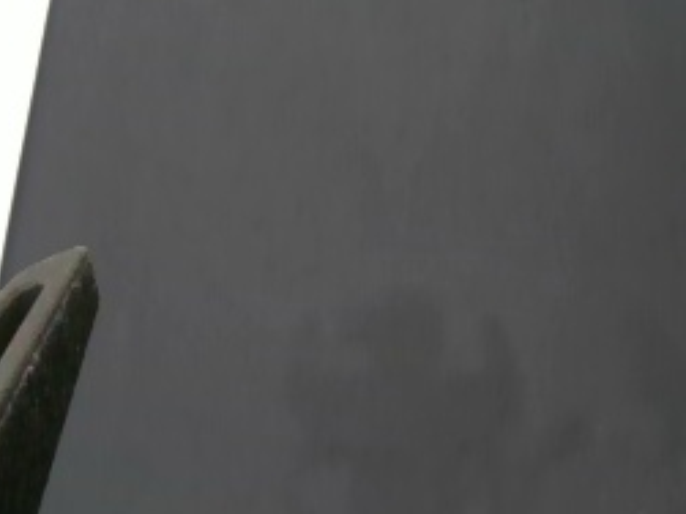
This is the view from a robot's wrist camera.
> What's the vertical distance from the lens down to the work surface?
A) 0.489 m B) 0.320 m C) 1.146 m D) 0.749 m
A) 0.489 m
